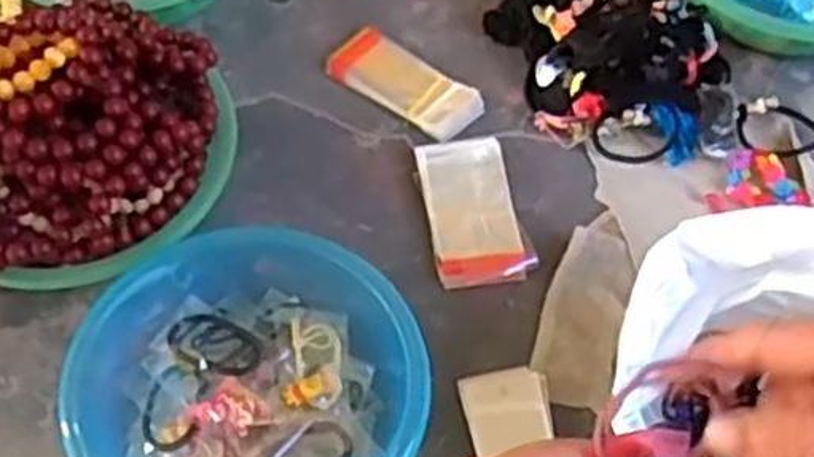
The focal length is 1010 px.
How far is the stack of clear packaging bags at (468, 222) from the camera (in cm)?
77.1
